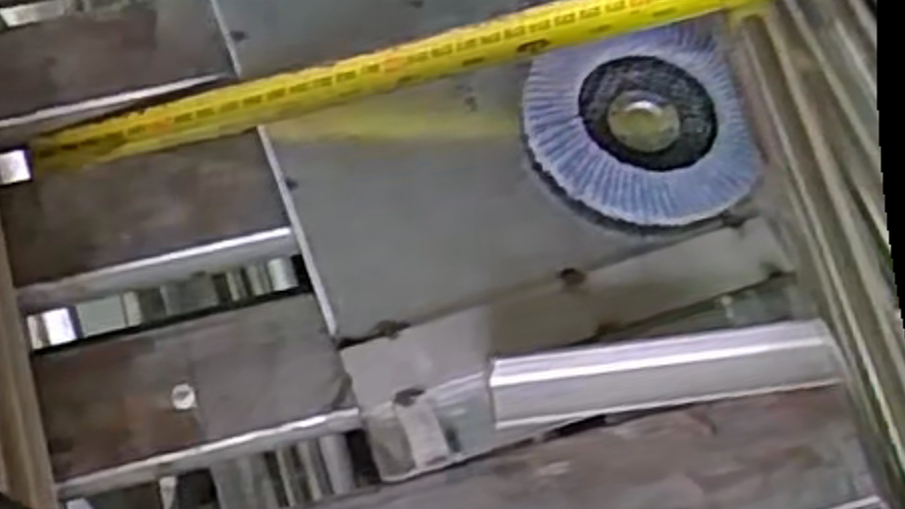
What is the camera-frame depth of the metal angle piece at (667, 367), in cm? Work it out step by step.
Opposite edges: (490, 398), (835, 347)
Physical size across the line of sight ≈ 12.4 cm
Size in the image = √((835 - 490)² + (398 - 347)²) = 349 px
Focal length ≈ 1190 px
Depth = focal length × physical size / size in the image = 1190 × 12.4 / 349 = 42.3 cm
